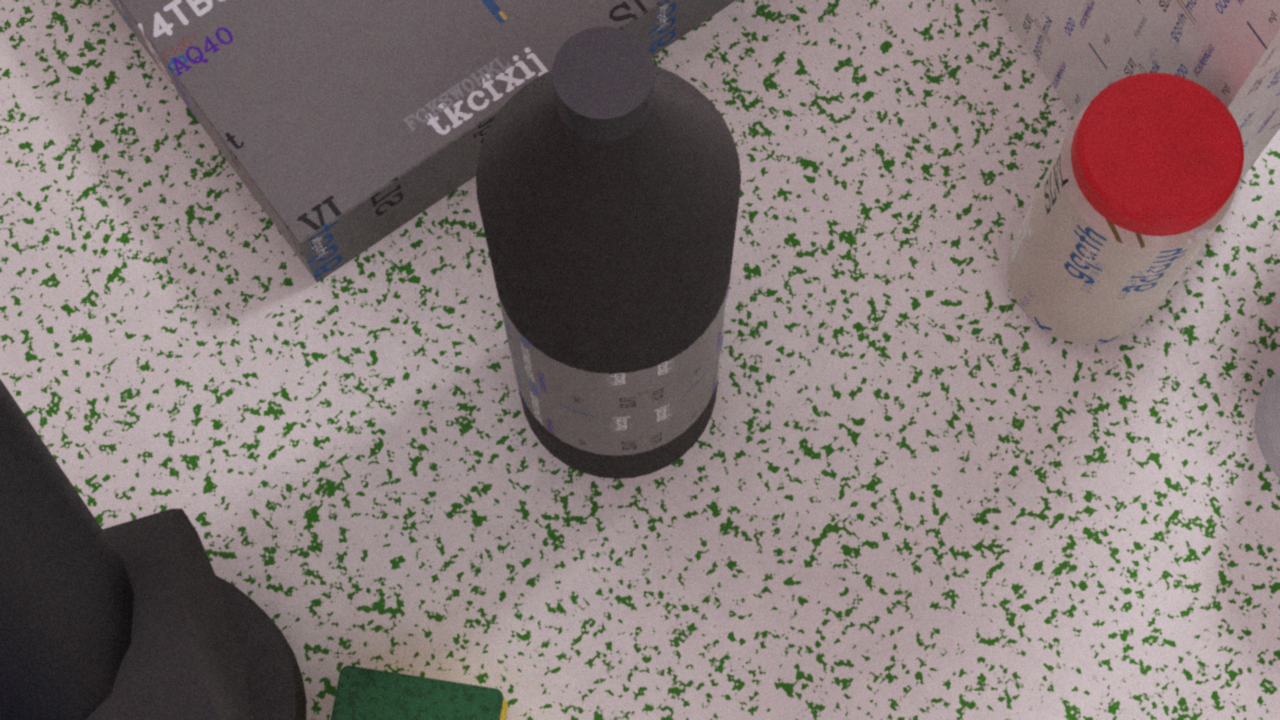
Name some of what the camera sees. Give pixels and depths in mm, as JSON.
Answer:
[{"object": "bottle", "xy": [611, 252], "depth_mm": 618}]

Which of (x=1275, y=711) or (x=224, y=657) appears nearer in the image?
(x=224, y=657)

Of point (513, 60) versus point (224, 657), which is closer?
point (224, 657)

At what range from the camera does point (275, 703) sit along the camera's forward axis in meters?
0.791

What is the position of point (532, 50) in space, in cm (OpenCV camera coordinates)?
(-4.8, -13.7, 86.3)

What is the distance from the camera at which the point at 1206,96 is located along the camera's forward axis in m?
0.752

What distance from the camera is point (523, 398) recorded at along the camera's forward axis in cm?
82.2

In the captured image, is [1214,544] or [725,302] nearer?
[725,302]

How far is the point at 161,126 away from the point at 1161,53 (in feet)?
1.475

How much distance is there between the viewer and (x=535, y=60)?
86.2cm

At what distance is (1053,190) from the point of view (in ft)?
2.557

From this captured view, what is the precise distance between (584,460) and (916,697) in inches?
6.80

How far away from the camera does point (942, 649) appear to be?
0.831 metres

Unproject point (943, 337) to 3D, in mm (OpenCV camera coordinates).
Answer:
(136, -10, 874)

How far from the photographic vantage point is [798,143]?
35.55 inches

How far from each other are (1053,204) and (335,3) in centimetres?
32.9

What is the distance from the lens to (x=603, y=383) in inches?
28.31

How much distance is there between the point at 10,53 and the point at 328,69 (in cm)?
17.0
